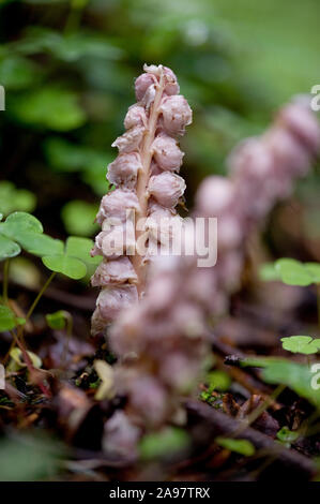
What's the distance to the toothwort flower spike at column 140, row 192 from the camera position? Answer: 12.0 inches.
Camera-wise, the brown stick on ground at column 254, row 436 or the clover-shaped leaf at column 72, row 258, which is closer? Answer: The brown stick on ground.
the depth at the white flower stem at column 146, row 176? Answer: 11.9 inches.
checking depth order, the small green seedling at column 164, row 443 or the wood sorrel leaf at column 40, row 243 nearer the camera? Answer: The small green seedling.
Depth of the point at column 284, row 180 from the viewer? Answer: 9.8 inches.
